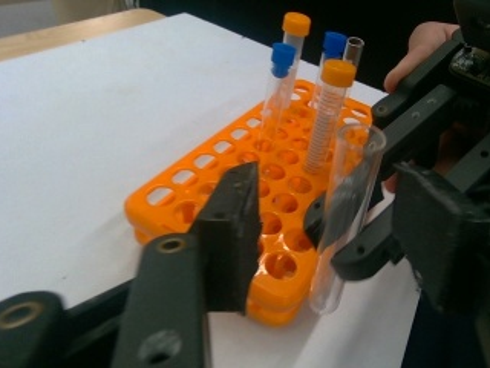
[request] Width of the orange cap @ (x=340, y=71) please.
[reply] 20 millimeters
[request] So how far is the orange cap @ (x=340, y=71) from the orange rack @ (x=164, y=204)?
[reply] 138 millimeters
